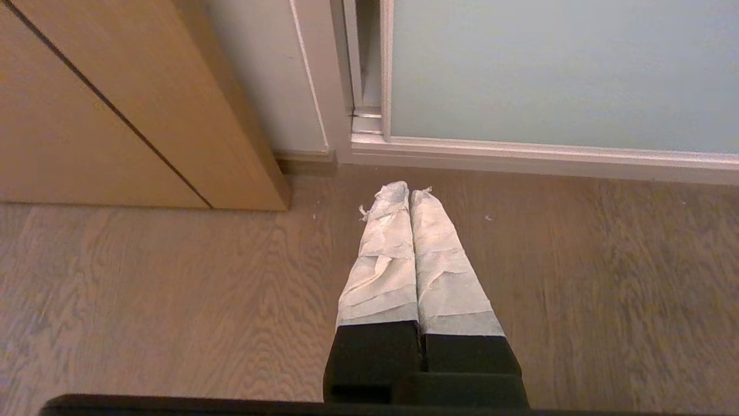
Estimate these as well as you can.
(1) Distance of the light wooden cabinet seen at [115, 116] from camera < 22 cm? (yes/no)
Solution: No
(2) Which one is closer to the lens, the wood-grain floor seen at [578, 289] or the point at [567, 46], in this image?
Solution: The point at [567, 46]
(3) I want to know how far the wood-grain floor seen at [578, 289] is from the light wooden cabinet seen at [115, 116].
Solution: 80.8 cm
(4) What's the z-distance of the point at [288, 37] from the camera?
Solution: 50.9 cm
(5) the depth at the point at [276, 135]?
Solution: 71.9 cm
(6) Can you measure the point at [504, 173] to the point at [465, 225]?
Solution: 15.7 cm
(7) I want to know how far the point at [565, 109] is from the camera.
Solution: 64.5 cm
